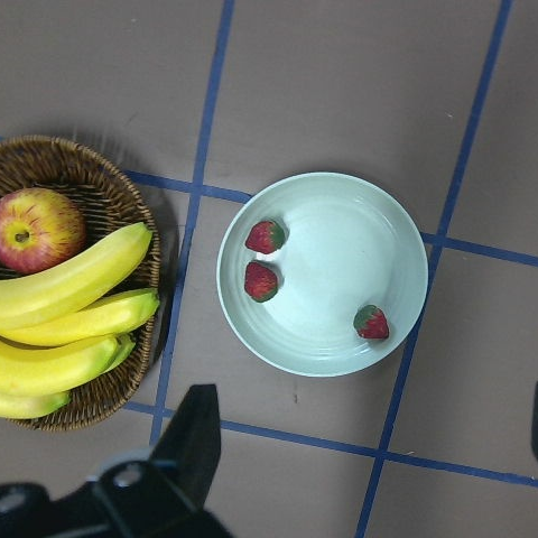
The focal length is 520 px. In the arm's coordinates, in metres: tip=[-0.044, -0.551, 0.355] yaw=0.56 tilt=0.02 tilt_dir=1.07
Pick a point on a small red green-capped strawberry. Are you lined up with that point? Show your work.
Small red green-capped strawberry: at (369, 322)
Spot straight below the gripper: (350, 236)
Gap right in the image ≈ 0.016 m
Gap up in the image ≈ -0.078 m
Image right, in the arm's axes = (cos(yaw), sin(yaw)) = (cos(0.56), sin(0.56)) = (0.847, 0.531)
Image up, in the arm's axes = (-sin(yaw), cos(yaw)) = (-0.531, 0.847)
Move = gap right × image right + gap up × image up = 0.016 × (0.847, 0.531) + (-0.078) × (-0.531, 0.847) = (0.055, -0.058) m
Target = tip + move = (-0.044, -0.551) + (0.055, -0.058) = (0.011, -0.609) m
Length of the move = √(0.055² + (-0.058)²) = 0.080 m
Lined up (within 0.02 m)? 0.080 ≥ 0.02, so no
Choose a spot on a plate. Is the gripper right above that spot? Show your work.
Plate: at (352, 252)
Spot straight below the gripper: (350, 236)
Gap right in the image ≈ 0.002 m
Gap up in the image ≈ -0.015 m
Image right, in the arm's axes = (cos(yaw), sin(yaw)) = (cos(0.56), sin(0.56)) = (0.847, 0.531)
Image up, in the arm's axes = (-sin(yaw), cos(yaw)) = (-0.531, 0.847)
Move = gap right × image right + gap up × image up = 0.002 × (0.847, 0.531) + (-0.015) × (-0.531, 0.847) = (0.010, -0.012) m
Target = tip + move = (-0.044, -0.551) + (0.010, -0.012) = (-0.034, -0.563) m
Length of the move = √(0.010² + (-0.012)²) = 0.016 m
Lined up (within 0.02 m)? 0.016 < 0.02, so yes
